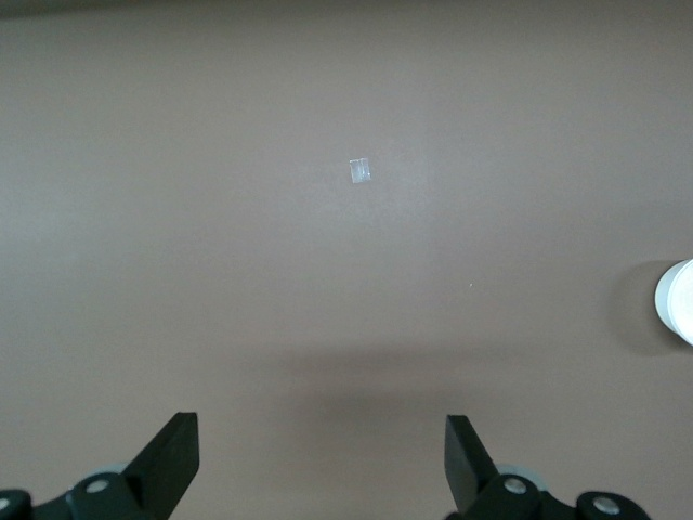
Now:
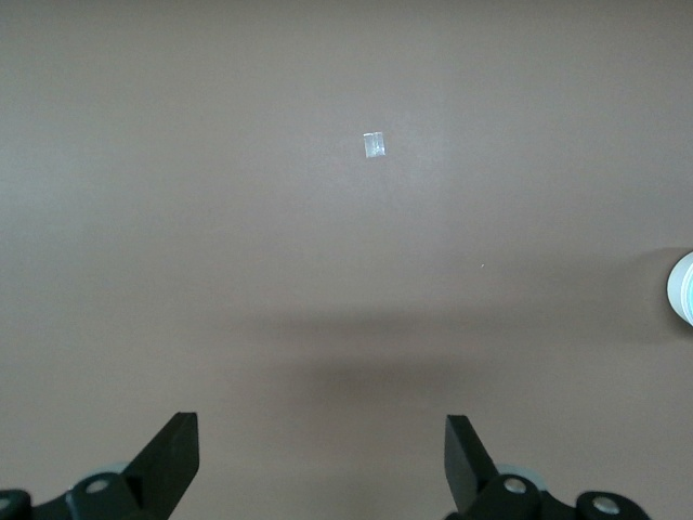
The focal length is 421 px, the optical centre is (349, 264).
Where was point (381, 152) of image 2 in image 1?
[367, 177]
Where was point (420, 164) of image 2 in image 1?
[405, 187]
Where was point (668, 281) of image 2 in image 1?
[655, 294]
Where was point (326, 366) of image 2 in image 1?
[319, 391]
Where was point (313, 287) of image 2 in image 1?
[304, 312]
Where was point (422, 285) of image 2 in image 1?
[412, 306]
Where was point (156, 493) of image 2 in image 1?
on the gripper
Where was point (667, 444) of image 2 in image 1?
[669, 462]
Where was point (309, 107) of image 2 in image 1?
[296, 137]
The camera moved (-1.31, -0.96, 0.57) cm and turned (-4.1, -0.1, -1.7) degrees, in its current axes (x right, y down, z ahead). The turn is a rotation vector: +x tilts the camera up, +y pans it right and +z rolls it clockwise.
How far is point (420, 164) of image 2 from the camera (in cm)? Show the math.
In image 1: (405, 187)
Lens distortion: small
Without the rotation = (405, 187) rotated by (4.1, 0.1, 1.7) degrees = (409, 157)
Parallax in x = 409 - 420 = -11 px
Pixels from centre = 409 - 349 = 60 px
Depth = (focal length * move right - pixels from centre * move ahead) / parallax = (421 * (-1.31) - 60 * 0.57) / (-11) = (-551.51 - 34.2) / (-11) = -585.71 / (-11) = 53.2 cm
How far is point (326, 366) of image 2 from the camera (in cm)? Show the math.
In image 1: (319, 391)
Lens distortion: small
Without the rotation = (319, 391) rotated by (4.1, 0.1, 1.7) degrees = (317, 358)
Parallax in x = 317 - 326 = -9 px, too small to triangulate
Estimated depth ~ 57.3 cm
